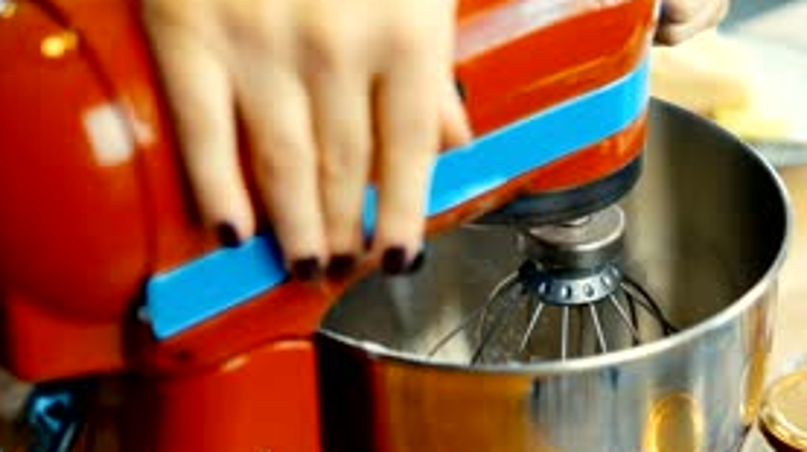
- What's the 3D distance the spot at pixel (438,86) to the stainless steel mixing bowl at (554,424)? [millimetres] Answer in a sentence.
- From the spot at pixel (438,86) to the stainless steel mixing bowl at (554,424) it is 149 mm.
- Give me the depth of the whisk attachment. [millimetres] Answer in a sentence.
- The depth of the whisk attachment is 1011 mm.
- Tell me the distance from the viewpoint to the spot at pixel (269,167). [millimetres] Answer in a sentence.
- In this image, the depth of the spot at pixel (269,167) is roughly 834 mm.
